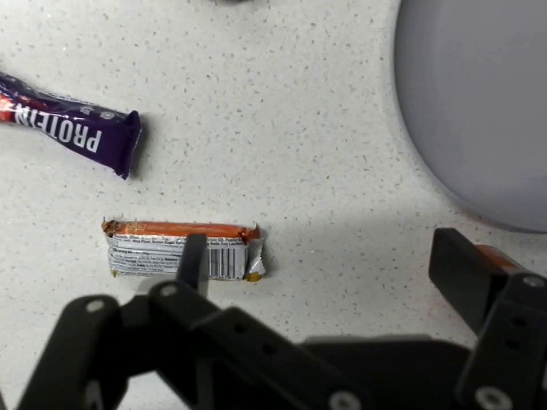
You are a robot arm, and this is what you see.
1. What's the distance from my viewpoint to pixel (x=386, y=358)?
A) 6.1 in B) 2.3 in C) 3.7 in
C)
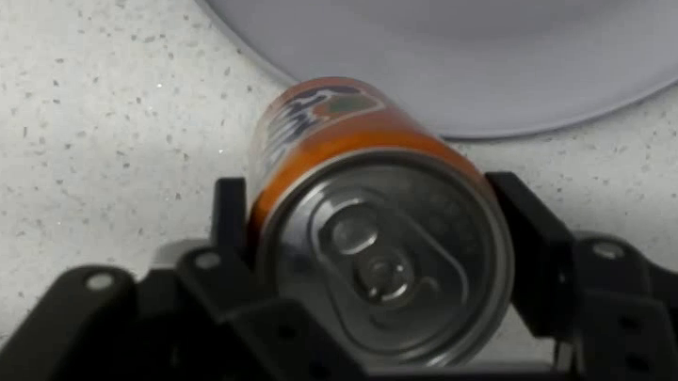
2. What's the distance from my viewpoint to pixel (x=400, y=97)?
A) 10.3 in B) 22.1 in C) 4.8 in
A)
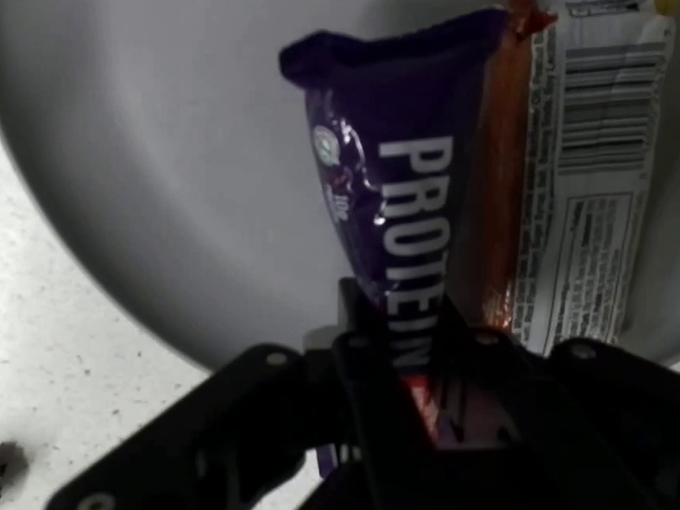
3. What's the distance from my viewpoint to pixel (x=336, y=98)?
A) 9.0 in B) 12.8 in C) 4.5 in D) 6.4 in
C)
